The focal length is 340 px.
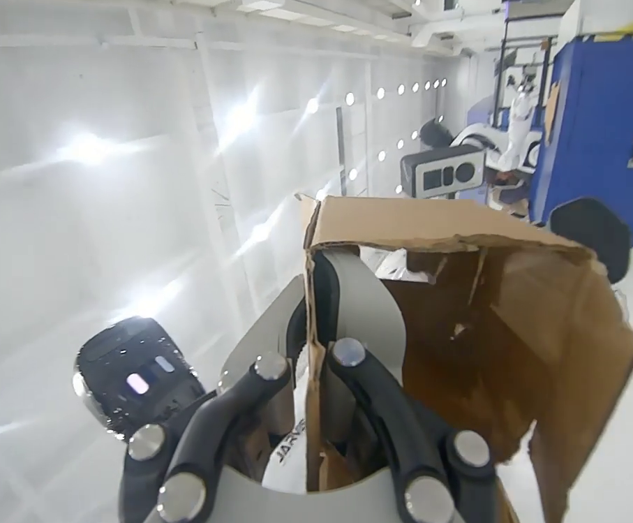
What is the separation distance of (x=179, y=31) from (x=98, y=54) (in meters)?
1.05

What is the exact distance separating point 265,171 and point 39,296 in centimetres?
320.5

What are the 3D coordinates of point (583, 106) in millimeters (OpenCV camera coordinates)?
(850, -489, 1060)

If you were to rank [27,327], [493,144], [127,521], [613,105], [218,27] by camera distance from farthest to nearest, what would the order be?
[218,27]
[27,327]
[493,144]
[613,105]
[127,521]

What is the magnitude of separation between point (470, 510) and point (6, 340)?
391.8 cm

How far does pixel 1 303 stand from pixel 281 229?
11.607ft

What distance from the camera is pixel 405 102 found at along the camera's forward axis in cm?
748.8

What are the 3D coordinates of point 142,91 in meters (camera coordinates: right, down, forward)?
(-1.835, -1.837, 3.513)

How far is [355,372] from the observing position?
0.08 metres

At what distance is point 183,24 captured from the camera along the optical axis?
12.448 ft

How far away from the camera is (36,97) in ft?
9.11

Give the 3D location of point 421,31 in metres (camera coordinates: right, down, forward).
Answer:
(2.205, -4.667, 6.873)

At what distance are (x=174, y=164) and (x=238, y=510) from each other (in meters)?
4.29

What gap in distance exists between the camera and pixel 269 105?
4.88 m

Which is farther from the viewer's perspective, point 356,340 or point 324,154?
point 324,154

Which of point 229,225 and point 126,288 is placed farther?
point 229,225

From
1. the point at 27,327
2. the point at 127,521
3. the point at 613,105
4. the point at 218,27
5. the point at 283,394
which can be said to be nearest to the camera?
the point at 127,521

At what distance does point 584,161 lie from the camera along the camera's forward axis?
1104mm

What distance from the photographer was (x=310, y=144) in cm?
560.8

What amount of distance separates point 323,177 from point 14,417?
524.3 cm

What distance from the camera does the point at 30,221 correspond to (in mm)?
2830

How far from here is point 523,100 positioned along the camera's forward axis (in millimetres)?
2015
